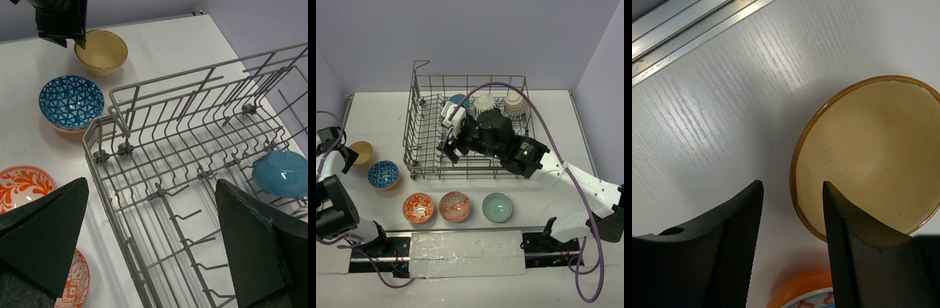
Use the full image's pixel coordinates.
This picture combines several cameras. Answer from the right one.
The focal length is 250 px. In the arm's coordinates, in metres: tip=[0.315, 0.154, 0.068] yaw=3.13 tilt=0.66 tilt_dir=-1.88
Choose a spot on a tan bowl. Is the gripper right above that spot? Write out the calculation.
Tan bowl: pixel (880, 153)
Where the gripper would land: (791, 185)
Offset right in the image ≈ 0.083 m
Offset up in the image ≈ 0.004 m
Image right, in the arm's axes = (cos(yaw), sin(yaw)) = (cos(3.13), sin(3.13)) = (-1.000, 0.012)
Image up, in the arm's axes = (-sin(yaw), cos(yaw)) = (-0.012, -1.000)
Move = offset right * image right + offset up * image up = 0.083 * (-1.000, 0.012) + 0.004 * (-0.012, -1.000) = (-0.083, -0.003) m
New position = tip + move = (0.315, 0.154) + (-0.083, -0.003) = (0.232, 0.151) m
Distance to move = sqrt((-0.083)^2 + (-0.003)^2) = 0.083 m
Lined up (within 0.02 m)? 0.083 >= 0.02, so no
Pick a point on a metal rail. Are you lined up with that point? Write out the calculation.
Metal rail: pixel (675, 38)
Where the gripper would land: (791, 185)
Offset right in the image ≈ -0.074 m
Offset up in the image ≈ 0.092 m
Image right, in the arm's axes = (cos(yaw), sin(yaw)) = (cos(3.13), sin(3.13)) = (-1.000, 0.012)
Image up, in the arm's axes = (-sin(yaw), cos(yaw)) = (-0.012, -1.000)
Move = offset right * image right + offset up * image up = -0.074 * (-1.000, 0.012) + 0.092 * (-0.012, -1.000) = (0.073, -0.093) m
New position = tip + move = (0.315, 0.154) + (0.073, -0.093) = (0.388, 0.061) m
Distance to move = sqrt(0.073^2 + (-0.093)^2) = 0.118 m
Lined up (within 0.02 m)? 0.118 >= 0.02, so no
